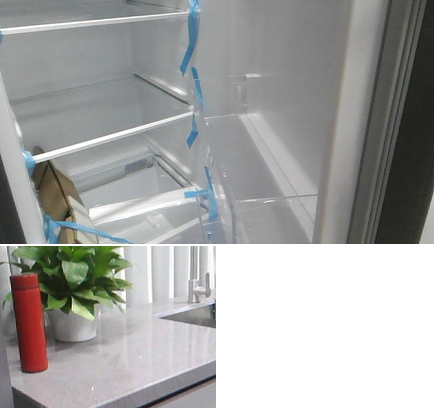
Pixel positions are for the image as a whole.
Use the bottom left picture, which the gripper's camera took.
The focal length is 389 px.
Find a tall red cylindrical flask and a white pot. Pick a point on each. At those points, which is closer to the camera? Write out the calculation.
Tall red cylindrical flask: pixel (29, 323), depth: about 91.3 cm
White pot: pixel (74, 328), depth: about 116.5 cm
Depths: 91.3 < 116.5
Closer: tall red cylindrical flask
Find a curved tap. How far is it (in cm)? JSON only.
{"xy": [195, 253], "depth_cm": 174.2}
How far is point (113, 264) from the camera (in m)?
1.130
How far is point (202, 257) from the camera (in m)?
1.813
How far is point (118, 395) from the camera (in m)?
0.801
